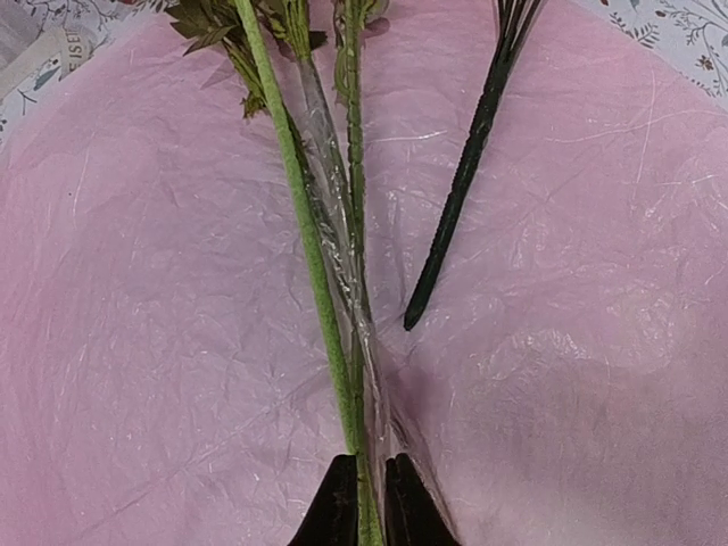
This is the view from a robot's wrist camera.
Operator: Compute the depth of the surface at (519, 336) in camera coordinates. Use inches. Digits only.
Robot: 5.7
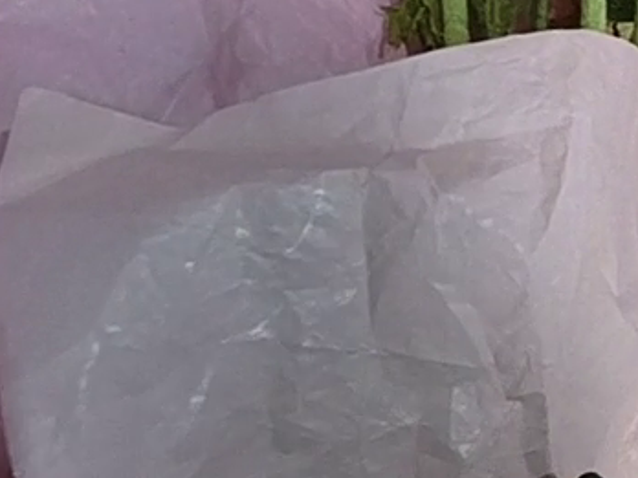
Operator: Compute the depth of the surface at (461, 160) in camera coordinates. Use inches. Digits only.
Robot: 4.0
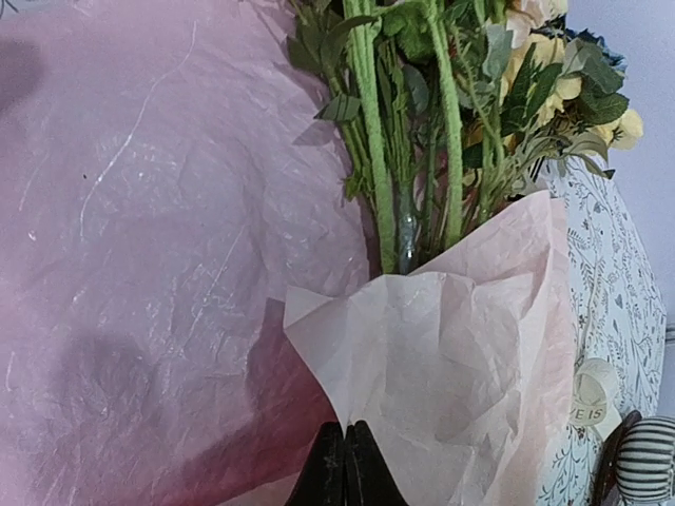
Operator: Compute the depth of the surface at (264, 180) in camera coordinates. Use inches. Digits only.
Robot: 6.2
